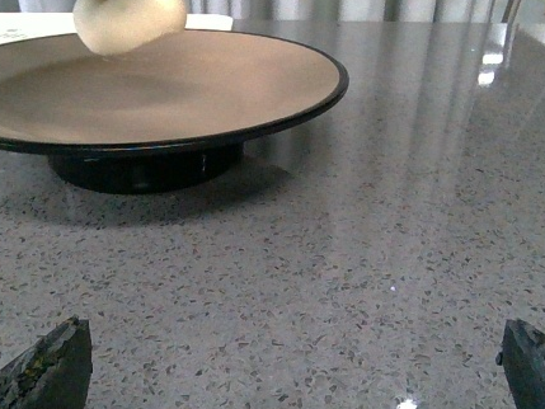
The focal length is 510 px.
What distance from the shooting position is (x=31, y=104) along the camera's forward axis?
28.6cm

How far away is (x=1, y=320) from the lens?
165 millimetres

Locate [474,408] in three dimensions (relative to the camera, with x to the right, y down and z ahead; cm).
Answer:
(5.7, 5.7, 14.3)

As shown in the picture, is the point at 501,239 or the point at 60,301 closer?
the point at 60,301

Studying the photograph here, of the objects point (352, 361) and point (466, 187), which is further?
point (466, 187)

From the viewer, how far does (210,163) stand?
27.1 cm

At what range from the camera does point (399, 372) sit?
0.15 metres

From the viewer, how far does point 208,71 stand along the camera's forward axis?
0.34 meters

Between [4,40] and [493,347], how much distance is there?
571 mm

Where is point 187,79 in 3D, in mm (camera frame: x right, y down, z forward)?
(-58, -84, 341)

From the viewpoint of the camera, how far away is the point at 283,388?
146 millimetres

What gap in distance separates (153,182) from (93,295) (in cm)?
8.2

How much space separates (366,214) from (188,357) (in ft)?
0.39

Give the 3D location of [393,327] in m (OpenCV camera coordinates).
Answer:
(0.040, 0.041, 0.171)

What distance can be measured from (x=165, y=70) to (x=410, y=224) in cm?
20.4

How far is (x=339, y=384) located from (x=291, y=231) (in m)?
0.09

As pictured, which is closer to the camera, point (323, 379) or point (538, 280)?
point (323, 379)

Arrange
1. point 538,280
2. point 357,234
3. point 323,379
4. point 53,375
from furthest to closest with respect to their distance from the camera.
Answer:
1. point 357,234
2. point 538,280
3. point 323,379
4. point 53,375

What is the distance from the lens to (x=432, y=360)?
159 millimetres

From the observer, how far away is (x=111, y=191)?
247mm

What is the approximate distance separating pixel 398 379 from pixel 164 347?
2.85 inches

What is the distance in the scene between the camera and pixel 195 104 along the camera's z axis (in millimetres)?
311

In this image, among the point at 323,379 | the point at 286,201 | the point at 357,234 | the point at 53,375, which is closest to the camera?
the point at 53,375
